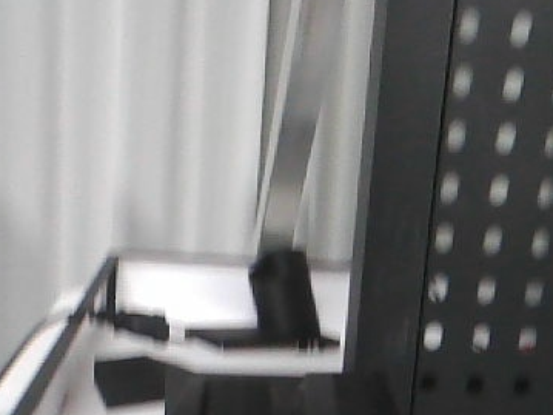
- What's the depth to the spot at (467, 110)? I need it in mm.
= 237
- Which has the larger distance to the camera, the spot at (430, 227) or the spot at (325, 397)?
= spot at (430, 227)
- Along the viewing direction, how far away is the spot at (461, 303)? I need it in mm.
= 246
